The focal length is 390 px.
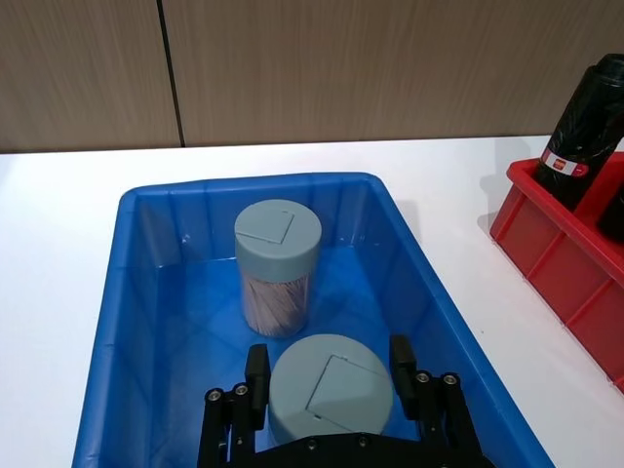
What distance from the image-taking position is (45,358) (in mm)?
237

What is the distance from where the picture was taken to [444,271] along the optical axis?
32.4 centimetres

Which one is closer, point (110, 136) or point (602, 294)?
point (602, 294)

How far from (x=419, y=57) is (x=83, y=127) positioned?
362mm

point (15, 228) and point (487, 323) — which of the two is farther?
point (15, 228)

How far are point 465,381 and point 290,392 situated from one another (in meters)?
0.09

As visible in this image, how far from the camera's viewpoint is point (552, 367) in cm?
26.6

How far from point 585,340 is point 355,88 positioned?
32.0 centimetres

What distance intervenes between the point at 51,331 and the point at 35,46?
0.819ft

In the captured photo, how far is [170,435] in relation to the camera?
20.5 centimetres

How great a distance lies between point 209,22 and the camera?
1.150 ft

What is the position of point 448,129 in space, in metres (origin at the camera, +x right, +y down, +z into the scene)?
(0.175, -0.129, 0.495)

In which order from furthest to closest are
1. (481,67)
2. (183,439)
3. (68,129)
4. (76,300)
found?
1. (481,67)
2. (68,129)
3. (76,300)
4. (183,439)

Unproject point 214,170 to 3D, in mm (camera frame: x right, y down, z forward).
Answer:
(-103, -61, 400)

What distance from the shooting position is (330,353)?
16.7cm

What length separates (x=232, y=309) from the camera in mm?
265

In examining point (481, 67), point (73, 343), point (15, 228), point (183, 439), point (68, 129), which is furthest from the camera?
point (481, 67)

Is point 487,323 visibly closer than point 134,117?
Yes

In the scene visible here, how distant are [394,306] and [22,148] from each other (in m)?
0.40

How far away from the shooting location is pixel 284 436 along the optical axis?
0.15 meters

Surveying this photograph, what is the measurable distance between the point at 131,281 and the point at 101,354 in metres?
0.05

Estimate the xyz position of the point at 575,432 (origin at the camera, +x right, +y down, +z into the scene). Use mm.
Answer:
(161, 125, 234)

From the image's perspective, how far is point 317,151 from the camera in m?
0.45
